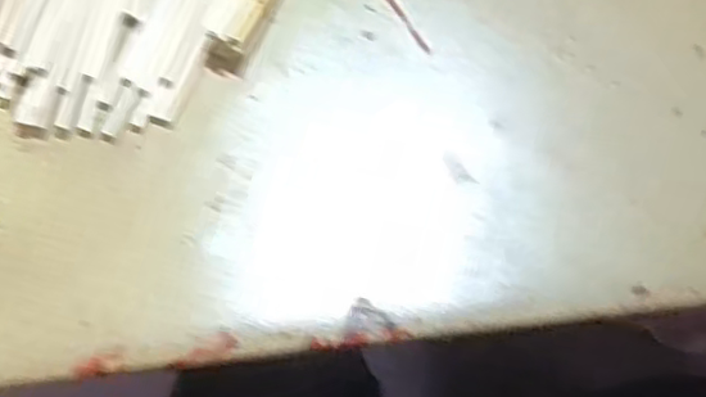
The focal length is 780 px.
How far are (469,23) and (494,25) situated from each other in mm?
13

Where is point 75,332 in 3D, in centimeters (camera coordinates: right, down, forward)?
(-11.5, 5.5, 31.8)

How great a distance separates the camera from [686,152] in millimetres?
370

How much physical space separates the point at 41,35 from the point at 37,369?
154 mm

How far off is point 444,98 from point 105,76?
16.2cm

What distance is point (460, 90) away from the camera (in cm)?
37.6

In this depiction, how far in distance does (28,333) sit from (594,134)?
267 mm

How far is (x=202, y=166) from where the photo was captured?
35.1 centimetres

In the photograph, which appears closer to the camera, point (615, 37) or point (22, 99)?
point (22, 99)

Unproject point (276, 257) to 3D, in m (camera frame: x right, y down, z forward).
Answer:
(-0.034, 0.025, 0.338)

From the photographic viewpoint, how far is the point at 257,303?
329mm

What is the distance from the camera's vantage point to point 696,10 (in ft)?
1.335

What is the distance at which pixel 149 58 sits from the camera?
36.3 centimetres

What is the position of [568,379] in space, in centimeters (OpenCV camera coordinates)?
(24.2, 20.4, 90.5)

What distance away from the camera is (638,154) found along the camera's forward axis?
0.369 metres

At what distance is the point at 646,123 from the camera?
14.72 inches

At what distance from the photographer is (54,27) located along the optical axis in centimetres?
35.9

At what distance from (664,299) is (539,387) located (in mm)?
611

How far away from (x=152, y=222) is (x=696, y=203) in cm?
24.6
